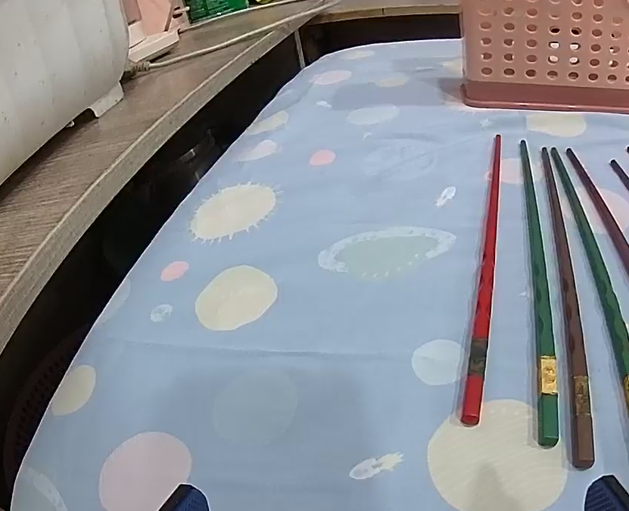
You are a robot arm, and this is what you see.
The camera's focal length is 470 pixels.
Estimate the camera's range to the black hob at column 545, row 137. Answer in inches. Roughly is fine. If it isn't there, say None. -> None
